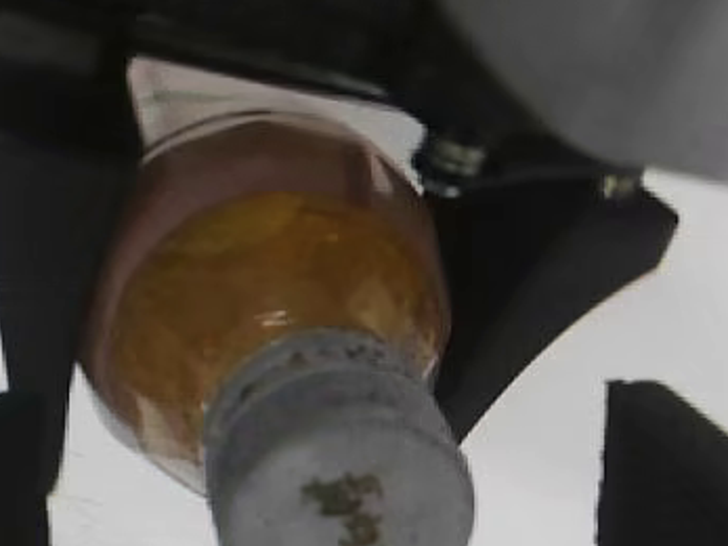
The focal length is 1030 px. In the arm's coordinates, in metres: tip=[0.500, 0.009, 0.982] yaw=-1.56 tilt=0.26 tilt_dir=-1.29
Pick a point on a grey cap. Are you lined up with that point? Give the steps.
Grey cap: at (340, 486)
Going straight down, the gripper lands at: (332, 469)
Offset right in the image ≈ -0.001 m
Offset up in the image ≈ 0.003 m
Image right, in the arm's axes = (cos(yaw), sin(yaw)) = (cos(-1.56), sin(-1.56)) = (0.011, -1.000)
Image up, in the arm's axes = (-sin(yaw), cos(yaw)) = (1.000, 0.011)
Move = offset right × image right + offset up × image up = -0.001 × (0.011, -1.000) + 0.003 × (1.000, 0.011) = (0.003, 0.001) m
Goal = tip + move = (0.500, 0.009) + (0.003, 0.001) = (0.503, 0.010) m
Distance to move = √(0.003² + 0.001²) = 0.003 m
Lined up (within 0.02 m)? 0.003 < 0.02, so yes
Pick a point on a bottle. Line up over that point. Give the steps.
Bottle: at (269, 328)
Going straight down, the gripper lands at: (332, 469)
Offset right in the image ≈ -0.003 m
Offset up in the image ≈ 0.009 m
Image right, in the arm's axes = (cos(yaw), sin(yaw)) = (cos(-1.56), sin(-1.56)) = (0.011, -1.000)
Image up, in the arm's axes = (-sin(yaw), cos(yaw)) = (1.000, 0.011)
Move = offset right × image right + offset up × image up = -0.003 × (0.011, -1.000) + 0.009 × (1.000, 0.011) = (0.009, 0.003) m
Goal = tip + move = (0.500, 0.009) + (0.009, 0.003) = (0.509, 0.012) m
Distance to move = √(0.009² + 0.003²) = 0.009 m
Lined up before moving (within 0.02 m)? 0.009 < 0.02, so yes
